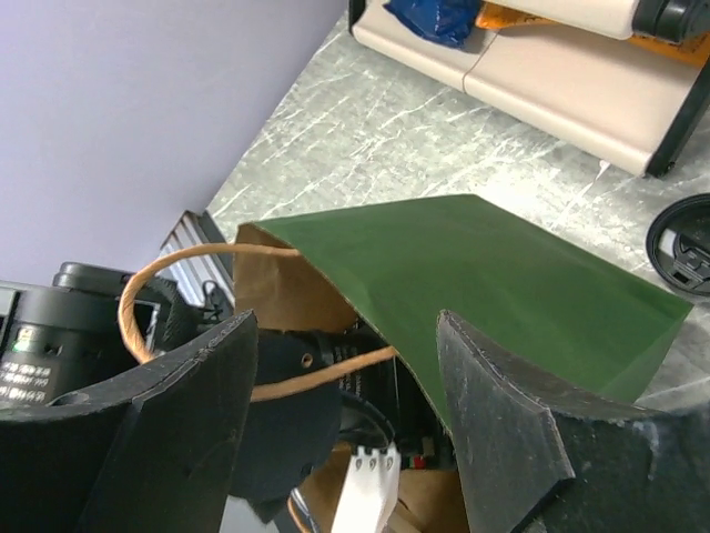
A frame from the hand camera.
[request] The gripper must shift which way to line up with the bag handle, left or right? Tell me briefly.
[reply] Confirmed: left.
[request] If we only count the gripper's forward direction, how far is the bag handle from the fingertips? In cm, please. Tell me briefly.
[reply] About 0.9 cm.
